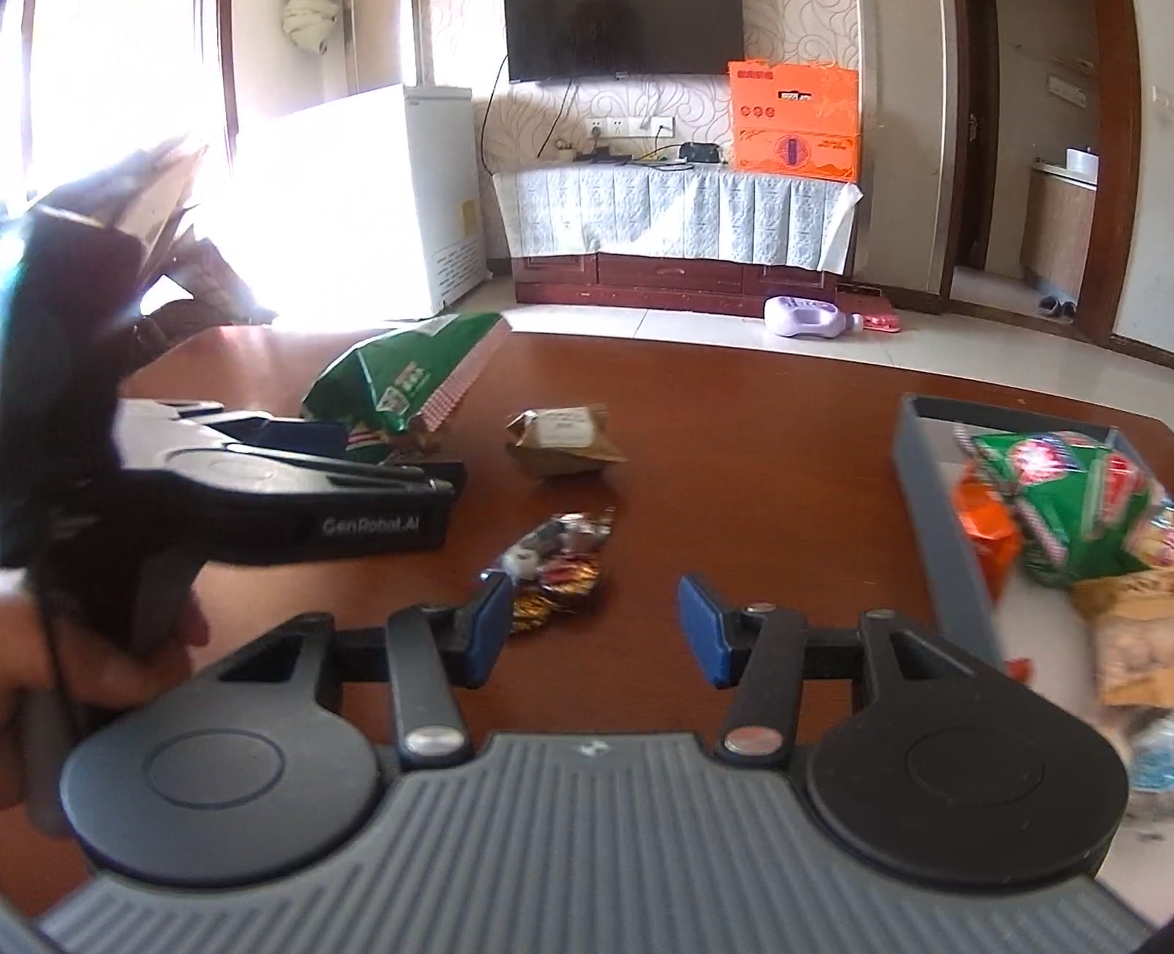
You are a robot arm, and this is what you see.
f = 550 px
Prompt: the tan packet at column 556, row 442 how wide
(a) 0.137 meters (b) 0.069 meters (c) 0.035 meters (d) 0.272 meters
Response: (c)

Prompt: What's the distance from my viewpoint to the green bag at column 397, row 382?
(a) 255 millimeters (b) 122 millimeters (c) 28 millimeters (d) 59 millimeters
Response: (a)

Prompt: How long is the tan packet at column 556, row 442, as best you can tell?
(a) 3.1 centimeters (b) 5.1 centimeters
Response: (b)

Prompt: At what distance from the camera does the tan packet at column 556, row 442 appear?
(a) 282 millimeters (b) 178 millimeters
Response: (a)

